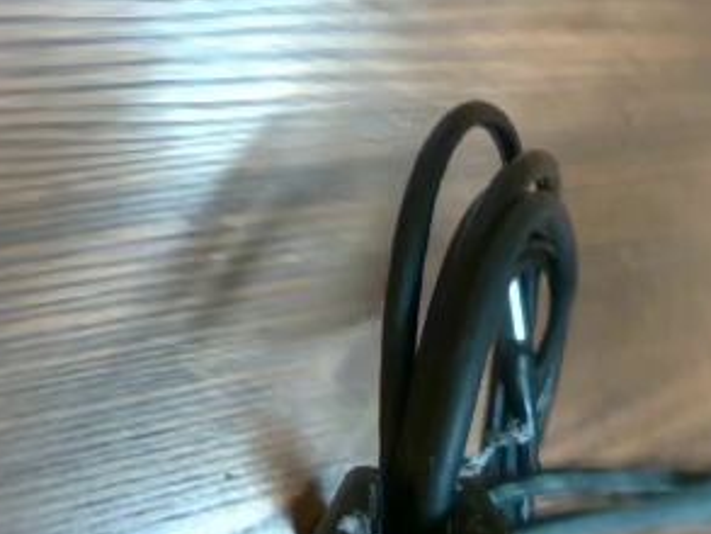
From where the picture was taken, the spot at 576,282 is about 24.7 centimeters away.
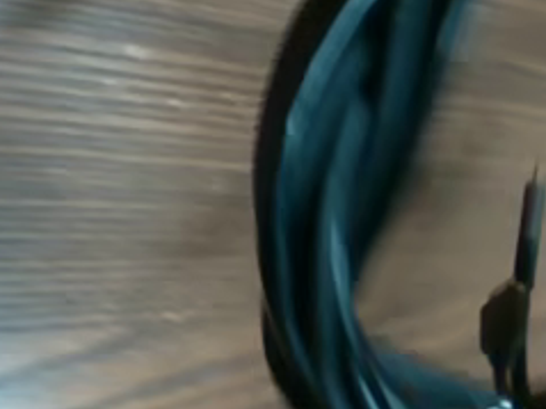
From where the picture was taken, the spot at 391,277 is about 27.4 centimeters away.
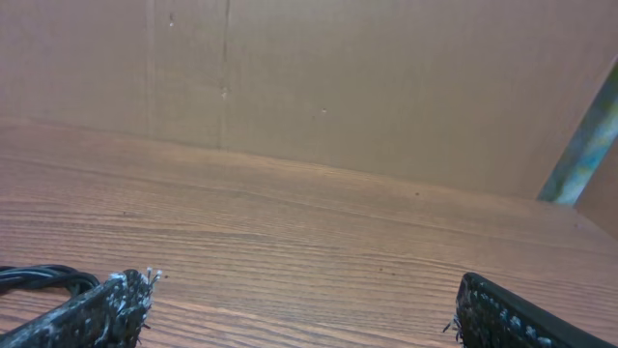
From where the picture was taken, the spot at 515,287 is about 38.4 centimeters away.
